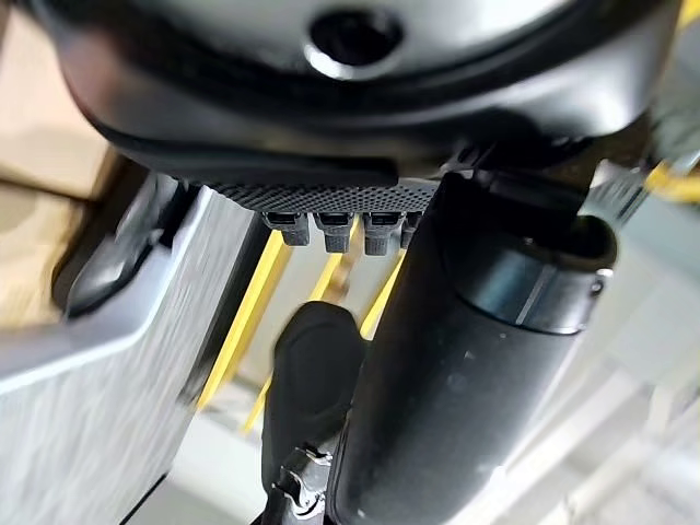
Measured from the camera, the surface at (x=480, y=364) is 8.3cm away.
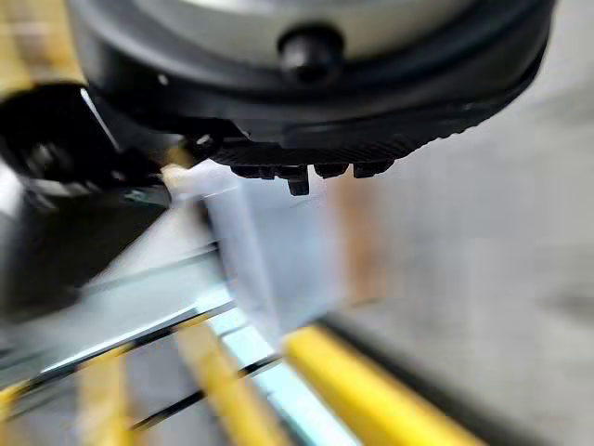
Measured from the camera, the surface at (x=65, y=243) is 12.9cm away.
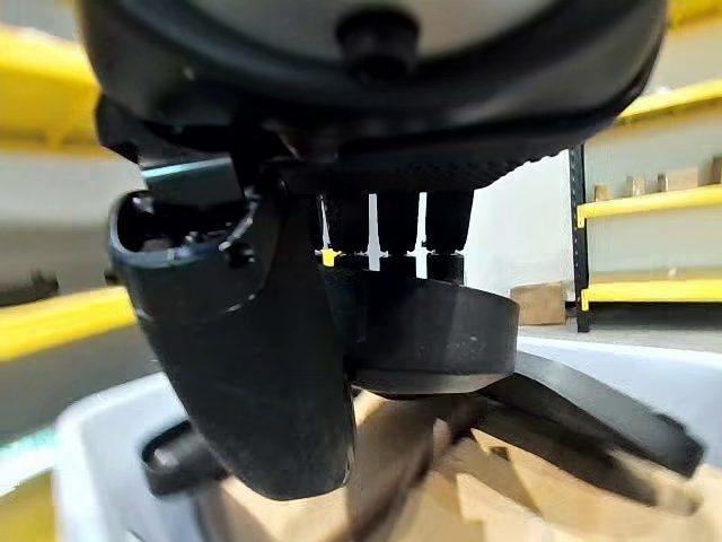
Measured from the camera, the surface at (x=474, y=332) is 13.3cm away.
